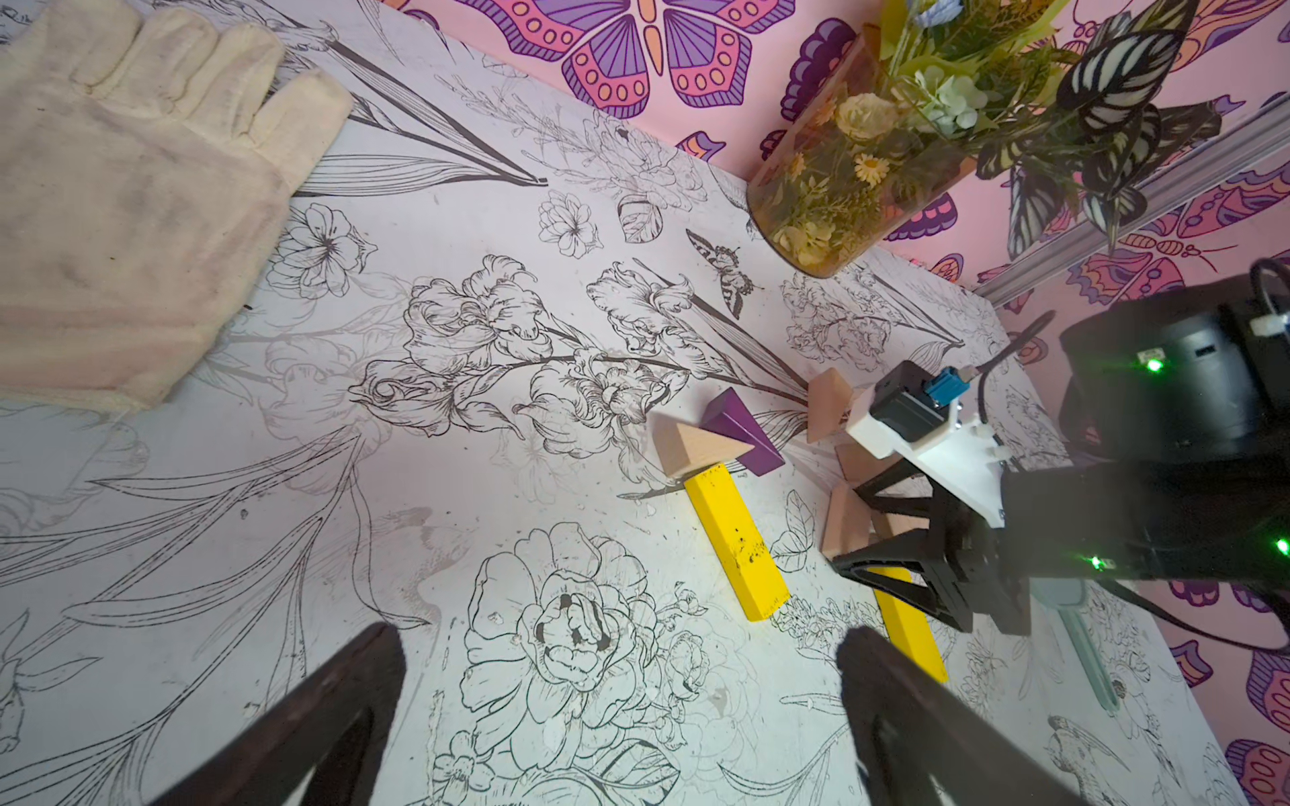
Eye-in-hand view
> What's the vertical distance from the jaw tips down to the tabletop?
The tips are 14.8 centimetres up.
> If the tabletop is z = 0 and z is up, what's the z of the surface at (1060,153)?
It's 20.7 centimetres up.
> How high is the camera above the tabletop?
The camera is at 24.4 centimetres.
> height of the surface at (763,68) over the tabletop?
It's 9.3 centimetres up.
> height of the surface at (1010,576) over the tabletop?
It's 10.3 centimetres up.
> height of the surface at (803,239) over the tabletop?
Its height is 2.7 centimetres.
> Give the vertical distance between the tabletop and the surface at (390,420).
Its height is 0.0 centimetres.
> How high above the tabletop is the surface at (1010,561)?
Its height is 10.6 centimetres.
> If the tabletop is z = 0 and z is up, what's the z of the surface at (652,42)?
Its height is 6.3 centimetres.
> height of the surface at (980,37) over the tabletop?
It's 21.3 centimetres up.
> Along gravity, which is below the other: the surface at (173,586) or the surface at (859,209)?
The surface at (173,586) is lower.
